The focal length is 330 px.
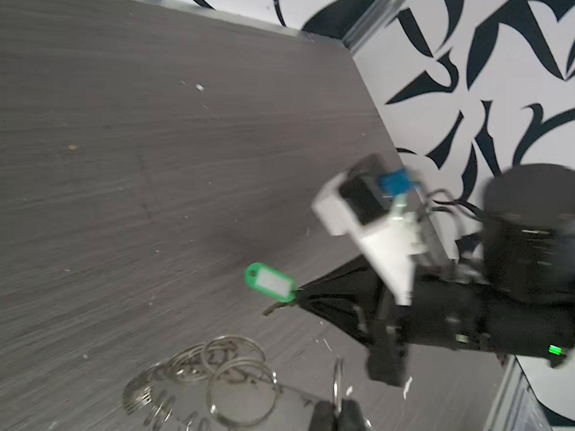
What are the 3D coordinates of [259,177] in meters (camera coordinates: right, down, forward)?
(-0.032, -0.045, 0.430)

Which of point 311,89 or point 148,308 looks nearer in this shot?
point 148,308

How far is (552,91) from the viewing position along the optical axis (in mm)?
513

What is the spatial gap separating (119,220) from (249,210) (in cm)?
13.3

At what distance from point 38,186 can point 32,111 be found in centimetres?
6.6

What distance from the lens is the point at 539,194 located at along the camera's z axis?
0.505 feet

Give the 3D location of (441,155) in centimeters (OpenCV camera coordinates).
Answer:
(33.1, -11.9, 67.0)

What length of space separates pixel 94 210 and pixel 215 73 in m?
0.23

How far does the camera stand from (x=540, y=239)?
5.68 inches

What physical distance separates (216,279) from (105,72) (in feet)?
0.74

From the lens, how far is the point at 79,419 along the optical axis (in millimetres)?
248

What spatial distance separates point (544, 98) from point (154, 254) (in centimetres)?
64.0

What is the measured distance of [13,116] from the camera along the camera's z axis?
1.006 feet

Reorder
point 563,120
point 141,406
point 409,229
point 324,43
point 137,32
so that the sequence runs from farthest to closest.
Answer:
point 324,43
point 563,120
point 137,32
point 141,406
point 409,229

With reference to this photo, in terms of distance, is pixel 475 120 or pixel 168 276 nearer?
pixel 168 276

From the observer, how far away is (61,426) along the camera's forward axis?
242 millimetres

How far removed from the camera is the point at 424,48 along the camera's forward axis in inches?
25.71

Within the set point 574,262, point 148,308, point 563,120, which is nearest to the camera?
point 574,262

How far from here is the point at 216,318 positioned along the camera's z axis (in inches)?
12.93

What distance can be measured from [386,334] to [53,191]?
0.28m

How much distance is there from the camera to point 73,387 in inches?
9.98

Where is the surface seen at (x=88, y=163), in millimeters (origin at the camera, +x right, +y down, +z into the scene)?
(-173, -41, 323)

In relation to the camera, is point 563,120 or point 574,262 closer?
point 574,262
